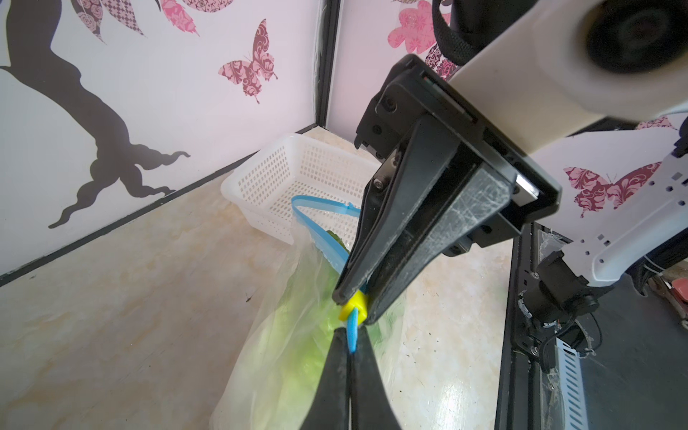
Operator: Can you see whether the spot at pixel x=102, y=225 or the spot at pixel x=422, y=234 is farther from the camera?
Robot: The spot at pixel x=102, y=225.
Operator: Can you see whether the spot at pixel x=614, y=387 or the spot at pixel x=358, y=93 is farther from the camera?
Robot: The spot at pixel x=358, y=93.
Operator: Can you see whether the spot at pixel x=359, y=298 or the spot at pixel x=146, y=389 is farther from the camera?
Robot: The spot at pixel x=146, y=389.
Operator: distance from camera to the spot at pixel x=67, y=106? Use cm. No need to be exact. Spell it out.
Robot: Thirty-seven centimetres.
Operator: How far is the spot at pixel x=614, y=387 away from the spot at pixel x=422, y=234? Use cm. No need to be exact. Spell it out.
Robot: Sixty centimetres.
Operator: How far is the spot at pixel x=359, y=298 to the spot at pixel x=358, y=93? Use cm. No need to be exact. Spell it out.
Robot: Eighty-two centimetres.
